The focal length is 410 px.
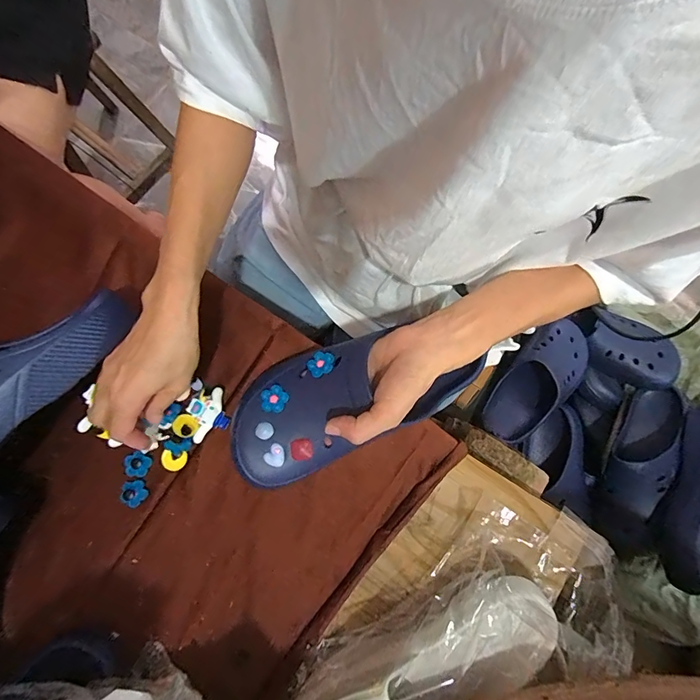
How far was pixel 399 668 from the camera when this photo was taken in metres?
0.325

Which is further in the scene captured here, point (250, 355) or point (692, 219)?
point (250, 355)

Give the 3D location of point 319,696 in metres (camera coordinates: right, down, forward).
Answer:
(-0.026, 0.296, 0.349)

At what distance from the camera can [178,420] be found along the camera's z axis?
409 millimetres

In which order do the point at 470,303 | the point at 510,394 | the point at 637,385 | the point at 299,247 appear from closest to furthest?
the point at 470,303, the point at 299,247, the point at 510,394, the point at 637,385

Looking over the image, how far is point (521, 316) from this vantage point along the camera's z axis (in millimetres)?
339

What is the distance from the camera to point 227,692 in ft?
1.270

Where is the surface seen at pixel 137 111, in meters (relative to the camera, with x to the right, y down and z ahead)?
(-0.436, -0.489, 0.837)

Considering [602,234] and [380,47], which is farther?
[602,234]

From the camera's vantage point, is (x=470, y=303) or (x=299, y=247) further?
(x=299, y=247)

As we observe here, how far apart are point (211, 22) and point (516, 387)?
2.046 ft

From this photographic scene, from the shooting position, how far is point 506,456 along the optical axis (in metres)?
0.461

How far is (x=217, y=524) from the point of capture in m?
0.406

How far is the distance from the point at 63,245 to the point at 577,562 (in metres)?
0.632

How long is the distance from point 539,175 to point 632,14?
79mm

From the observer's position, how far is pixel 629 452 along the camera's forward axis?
76.4 centimetres

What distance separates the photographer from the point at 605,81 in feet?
0.563

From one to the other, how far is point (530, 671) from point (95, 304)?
0.487 meters

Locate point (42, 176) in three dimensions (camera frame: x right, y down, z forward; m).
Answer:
(-0.351, -0.198, 0.466)

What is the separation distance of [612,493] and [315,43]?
844 millimetres

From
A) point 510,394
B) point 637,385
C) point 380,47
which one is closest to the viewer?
point 380,47

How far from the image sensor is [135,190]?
0.967 meters

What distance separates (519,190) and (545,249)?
0.417ft
